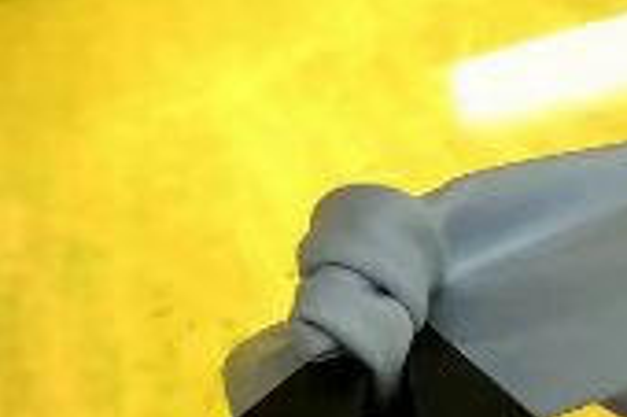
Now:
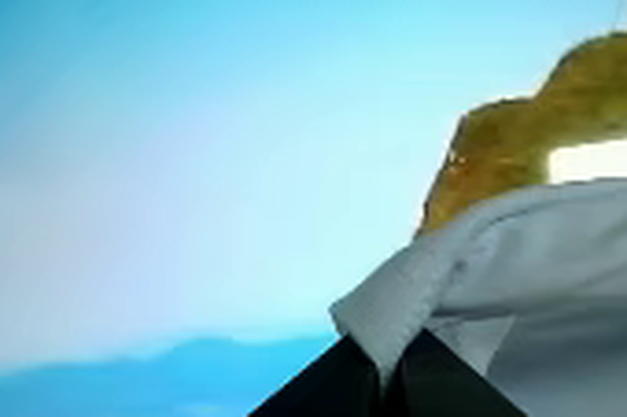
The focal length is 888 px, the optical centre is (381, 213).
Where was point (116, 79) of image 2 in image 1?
out of view
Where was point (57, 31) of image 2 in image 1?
out of view
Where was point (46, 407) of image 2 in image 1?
out of view
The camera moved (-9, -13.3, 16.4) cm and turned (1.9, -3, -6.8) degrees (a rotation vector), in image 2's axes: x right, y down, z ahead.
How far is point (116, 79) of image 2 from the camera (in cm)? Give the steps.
Match in image 1: out of view, so can't triangulate
Depth by eye ≈ 39.6 cm
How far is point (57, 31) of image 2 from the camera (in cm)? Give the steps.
Match in image 1: out of view, so can't triangulate
Depth by eye ≈ 40.2 cm
